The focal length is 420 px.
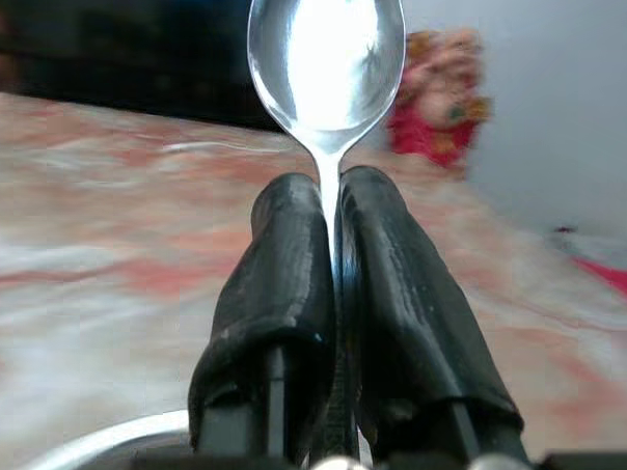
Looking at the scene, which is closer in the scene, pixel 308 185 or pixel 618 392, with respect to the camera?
pixel 308 185

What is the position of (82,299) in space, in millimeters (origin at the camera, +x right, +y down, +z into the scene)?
(-144, 40, 254)

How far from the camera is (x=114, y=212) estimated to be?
0.361 meters

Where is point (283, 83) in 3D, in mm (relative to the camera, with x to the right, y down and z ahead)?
(-8, -41, 111)

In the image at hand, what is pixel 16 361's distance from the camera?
0.672ft

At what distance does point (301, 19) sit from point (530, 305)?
12.83 inches

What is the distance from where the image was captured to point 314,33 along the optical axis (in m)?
0.111

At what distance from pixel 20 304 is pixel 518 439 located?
27.0 cm

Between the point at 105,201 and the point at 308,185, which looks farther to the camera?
the point at 105,201

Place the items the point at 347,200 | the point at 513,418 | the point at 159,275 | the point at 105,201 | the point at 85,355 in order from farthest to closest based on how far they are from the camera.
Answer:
1. the point at 105,201
2. the point at 159,275
3. the point at 85,355
4. the point at 347,200
5. the point at 513,418

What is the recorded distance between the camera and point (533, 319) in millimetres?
331

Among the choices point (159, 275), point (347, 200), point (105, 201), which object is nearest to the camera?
point (347, 200)

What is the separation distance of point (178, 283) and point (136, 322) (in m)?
0.045

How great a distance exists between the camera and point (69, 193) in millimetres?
378

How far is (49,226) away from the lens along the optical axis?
1.048ft

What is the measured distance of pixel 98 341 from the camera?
8.88 inches

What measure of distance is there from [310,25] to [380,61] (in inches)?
0.84

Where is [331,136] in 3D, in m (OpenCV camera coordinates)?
(0.005, -0.026, 0.110)

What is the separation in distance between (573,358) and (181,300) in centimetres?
27.6

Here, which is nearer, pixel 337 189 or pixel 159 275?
pixel 337 189

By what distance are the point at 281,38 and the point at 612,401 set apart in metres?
0.295

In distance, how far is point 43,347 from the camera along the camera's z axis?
0.216 metres

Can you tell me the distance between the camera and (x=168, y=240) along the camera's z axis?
33.4cm
